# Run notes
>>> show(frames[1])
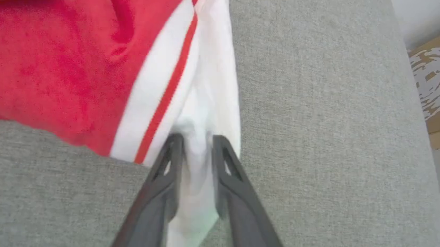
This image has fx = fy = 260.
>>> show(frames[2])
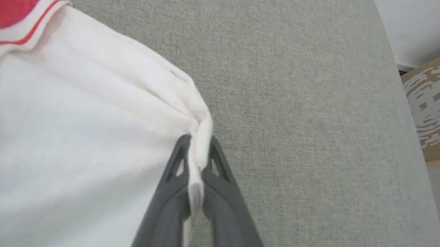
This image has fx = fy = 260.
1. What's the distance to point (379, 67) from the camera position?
about 26.0 cm
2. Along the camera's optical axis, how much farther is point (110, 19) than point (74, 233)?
about 5.1 cm
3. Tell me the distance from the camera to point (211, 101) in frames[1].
about 12.2 cm
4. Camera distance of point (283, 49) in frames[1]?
about 19.2 cm
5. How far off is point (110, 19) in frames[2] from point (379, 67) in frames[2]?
about 24.5 cm
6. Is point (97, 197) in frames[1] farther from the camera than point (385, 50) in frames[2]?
no
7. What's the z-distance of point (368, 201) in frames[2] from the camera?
about 19.5 cm
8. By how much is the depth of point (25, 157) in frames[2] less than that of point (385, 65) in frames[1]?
15.5 cm
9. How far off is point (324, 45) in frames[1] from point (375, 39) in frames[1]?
about 7.9 cm
